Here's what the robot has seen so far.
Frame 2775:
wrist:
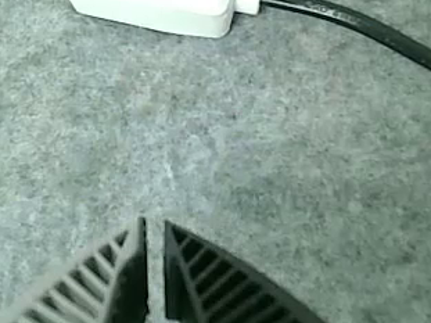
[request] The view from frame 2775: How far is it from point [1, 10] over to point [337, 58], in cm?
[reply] 11.2cm
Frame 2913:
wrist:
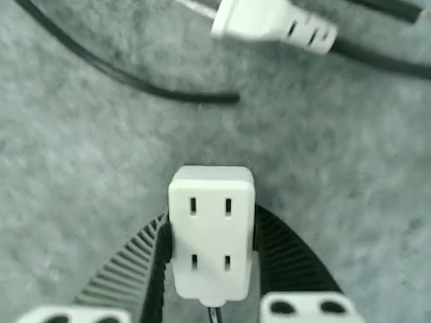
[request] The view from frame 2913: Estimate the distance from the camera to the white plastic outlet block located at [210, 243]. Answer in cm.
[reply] 10.2cm
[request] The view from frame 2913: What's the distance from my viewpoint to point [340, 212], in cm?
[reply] 11.7cm
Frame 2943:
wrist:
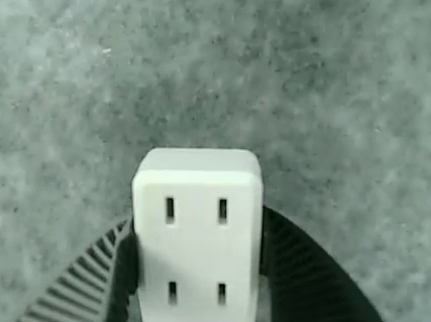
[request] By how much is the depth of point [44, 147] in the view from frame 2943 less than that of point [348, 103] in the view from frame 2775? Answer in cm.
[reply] 8.5cm
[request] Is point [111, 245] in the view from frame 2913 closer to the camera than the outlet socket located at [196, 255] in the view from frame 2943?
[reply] no
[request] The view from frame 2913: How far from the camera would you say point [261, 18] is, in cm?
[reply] 8.2cm
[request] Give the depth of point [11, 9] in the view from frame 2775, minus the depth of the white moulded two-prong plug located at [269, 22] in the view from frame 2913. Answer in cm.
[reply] 12.6cm
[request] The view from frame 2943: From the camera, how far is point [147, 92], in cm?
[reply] 10.5cm
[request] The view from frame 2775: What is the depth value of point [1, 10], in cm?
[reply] 20.9cm
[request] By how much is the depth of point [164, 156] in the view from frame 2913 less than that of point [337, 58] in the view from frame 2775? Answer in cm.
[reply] 8.5cm
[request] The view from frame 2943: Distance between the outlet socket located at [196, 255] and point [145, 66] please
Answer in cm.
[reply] 4.4cm
